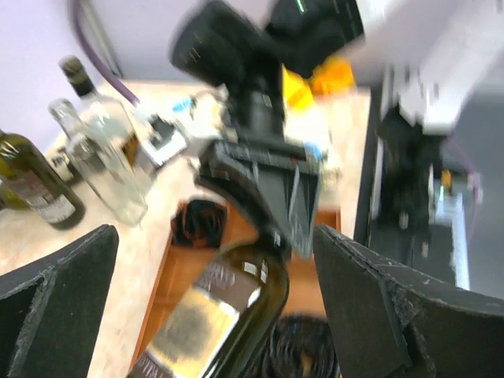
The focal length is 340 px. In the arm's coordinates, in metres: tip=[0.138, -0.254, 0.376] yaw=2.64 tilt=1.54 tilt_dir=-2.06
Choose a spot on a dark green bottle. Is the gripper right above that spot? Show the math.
Dark green bottle: at (209, 340)
Where the gripper would land: (259, 327)
Gap right in the picture ~ -0.034 m
Gap up in the picture ~ -0.013 m
Picture right, in the arm's axes = (cos(yaw), sin(yaw)) = (cos(2.64), sin(2.64)) = (-0.877, 0.481)
Picture up, in the arm's axes = (-sin(yaw), cos(yaw)) = (-0.481, -0.877)
Move = gap right * picture right + gap up * picture up = -0.034 * (-0.877, 0.481) + (-0.013) * (-0.481, -0.877) = (0.036, -0.005) m
Goal = tip + move = (0.138, -0.254) + (0.036, -0.005) = (0.174, -0.259) m
Length of the move = sqrt(0.036**2 + (-0.005)**2) = 0.036 m
Lined up (within 0.02 m)? 0.036 >= 0.02, so no
